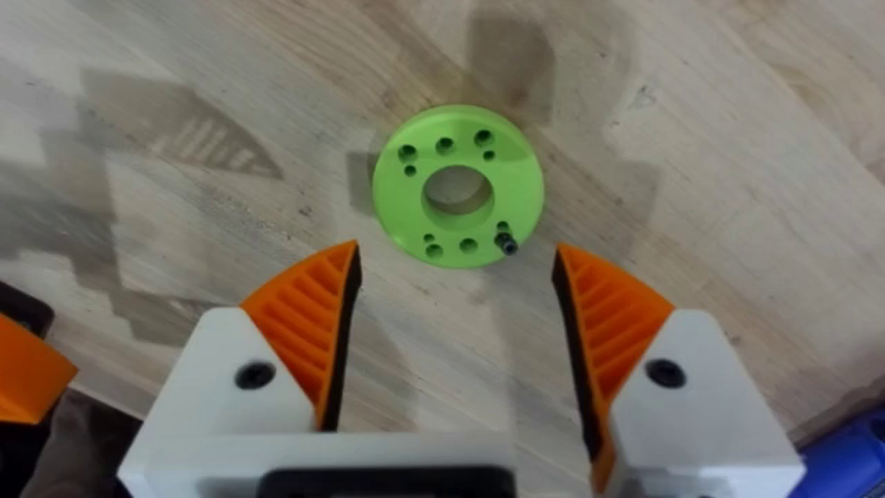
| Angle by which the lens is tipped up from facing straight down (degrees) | 32° |
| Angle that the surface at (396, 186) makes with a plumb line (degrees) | 89° |
